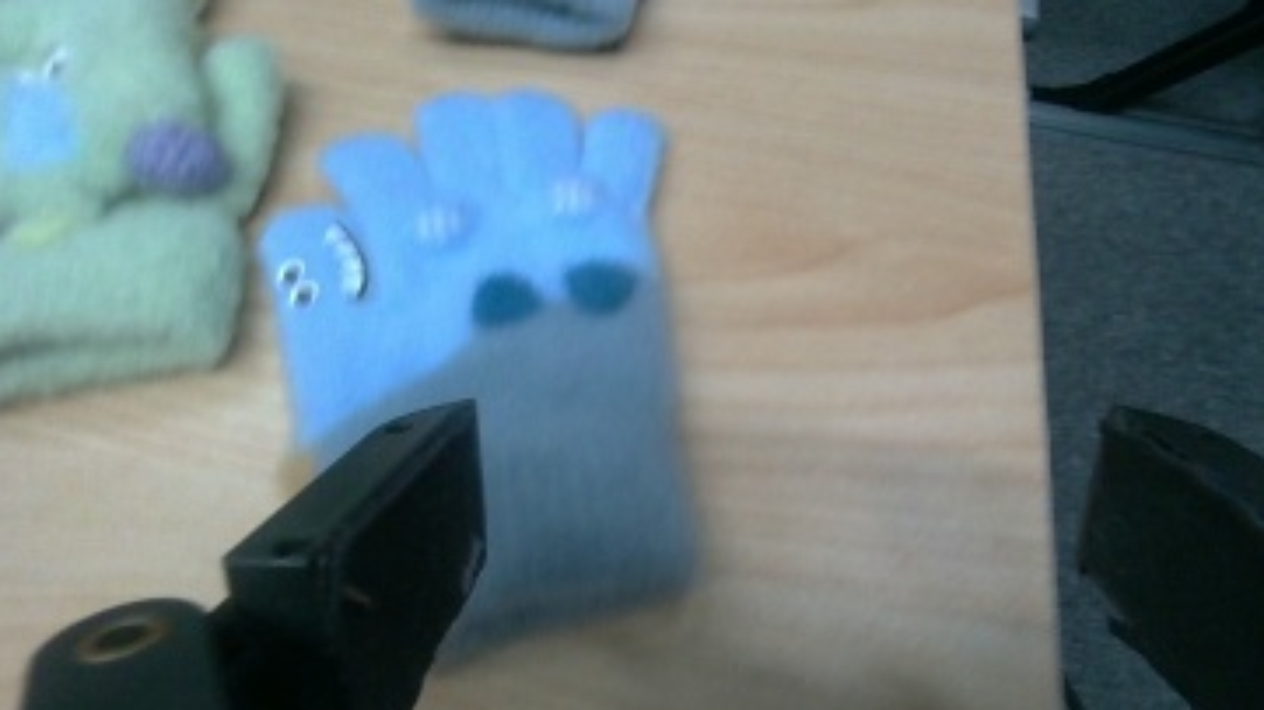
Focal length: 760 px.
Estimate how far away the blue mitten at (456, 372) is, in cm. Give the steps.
Actual size ≈ 7.0 cm
Opposite edges: (294, 384), (671, 357)
Size in pixels = √((671 − 294)² + (384 − 357)²) = 378 px
Distance from the camera = focal length × actual size / size in pixels = 760 × 7.0 / 378 = 14.1 cm
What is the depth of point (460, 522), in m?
0.09
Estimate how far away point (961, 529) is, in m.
0.14
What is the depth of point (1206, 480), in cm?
7.1
